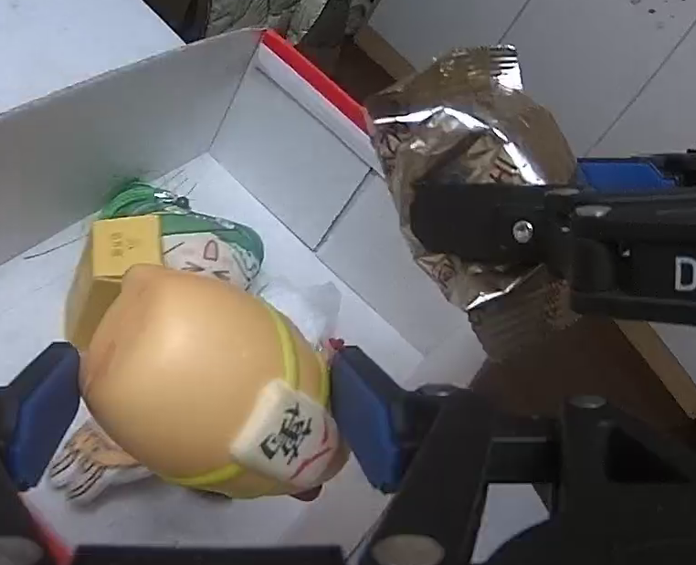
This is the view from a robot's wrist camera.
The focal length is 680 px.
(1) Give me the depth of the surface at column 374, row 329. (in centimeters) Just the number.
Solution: 43.1
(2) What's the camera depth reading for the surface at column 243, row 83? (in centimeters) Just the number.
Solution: 40.4
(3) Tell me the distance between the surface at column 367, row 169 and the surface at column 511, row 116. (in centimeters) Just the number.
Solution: 21.2
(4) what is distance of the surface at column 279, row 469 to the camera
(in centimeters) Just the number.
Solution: 13.9
